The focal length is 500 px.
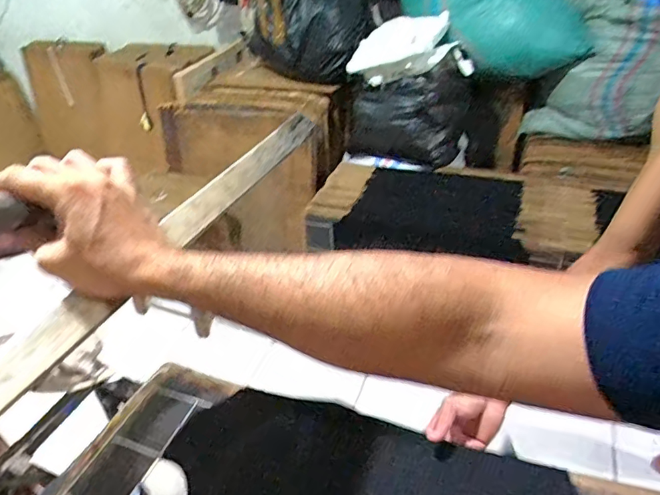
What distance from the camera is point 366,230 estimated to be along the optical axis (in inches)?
63.03

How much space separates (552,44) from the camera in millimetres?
1700

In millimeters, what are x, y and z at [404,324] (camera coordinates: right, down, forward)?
(45, 46, 298)

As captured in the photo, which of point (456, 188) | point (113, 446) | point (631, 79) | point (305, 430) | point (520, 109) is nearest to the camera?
point (305, 430)

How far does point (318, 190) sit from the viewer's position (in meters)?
1.839

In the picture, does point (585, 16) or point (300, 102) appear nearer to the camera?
point (585, 16)

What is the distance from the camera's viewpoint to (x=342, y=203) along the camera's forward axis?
1.663m

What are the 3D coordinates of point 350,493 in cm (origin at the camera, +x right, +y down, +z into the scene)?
(2.7, 31.8, 64.1)

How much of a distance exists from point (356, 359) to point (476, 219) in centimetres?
136.5

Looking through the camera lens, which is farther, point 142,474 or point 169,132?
point 169,132

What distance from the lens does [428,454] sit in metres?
0.647

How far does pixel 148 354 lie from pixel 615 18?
69.54 inches

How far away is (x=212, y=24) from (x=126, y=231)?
2453 mm

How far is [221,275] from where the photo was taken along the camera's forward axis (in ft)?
1.129

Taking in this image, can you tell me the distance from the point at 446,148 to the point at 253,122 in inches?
29.35

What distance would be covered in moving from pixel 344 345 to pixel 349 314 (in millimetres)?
22

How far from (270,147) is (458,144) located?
60.94 inches

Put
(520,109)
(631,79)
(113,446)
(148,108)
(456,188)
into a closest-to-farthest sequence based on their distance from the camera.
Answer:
(113,446) < (456,188) < (631,79) < (520,109) < (148,108)

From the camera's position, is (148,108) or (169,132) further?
(148,108)

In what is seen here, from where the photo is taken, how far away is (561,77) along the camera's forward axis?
1.858 metres

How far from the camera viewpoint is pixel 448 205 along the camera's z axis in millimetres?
1580

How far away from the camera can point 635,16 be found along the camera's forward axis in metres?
1.690

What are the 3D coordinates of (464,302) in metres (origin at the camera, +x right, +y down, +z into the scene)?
(0.078, 0.032, 0.288)
